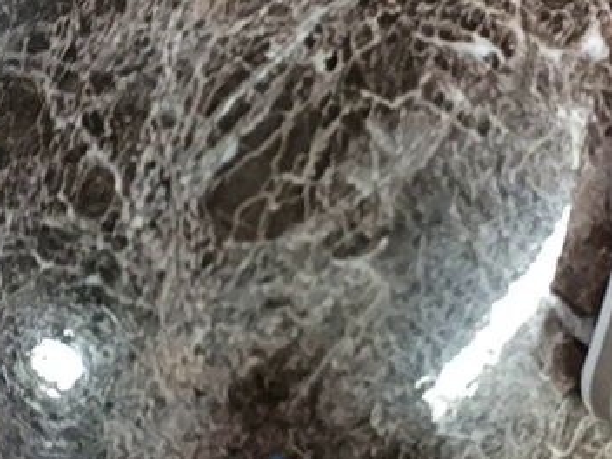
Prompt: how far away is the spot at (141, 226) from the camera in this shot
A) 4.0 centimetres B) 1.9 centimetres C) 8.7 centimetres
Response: C

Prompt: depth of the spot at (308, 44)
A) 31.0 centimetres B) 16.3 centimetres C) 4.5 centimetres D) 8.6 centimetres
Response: D

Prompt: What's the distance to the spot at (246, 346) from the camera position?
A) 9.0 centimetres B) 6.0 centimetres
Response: A

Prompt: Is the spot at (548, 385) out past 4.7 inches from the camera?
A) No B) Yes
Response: A

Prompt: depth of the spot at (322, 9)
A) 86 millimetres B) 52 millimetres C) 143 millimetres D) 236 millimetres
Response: A

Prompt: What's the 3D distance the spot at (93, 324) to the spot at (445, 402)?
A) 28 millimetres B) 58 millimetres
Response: B

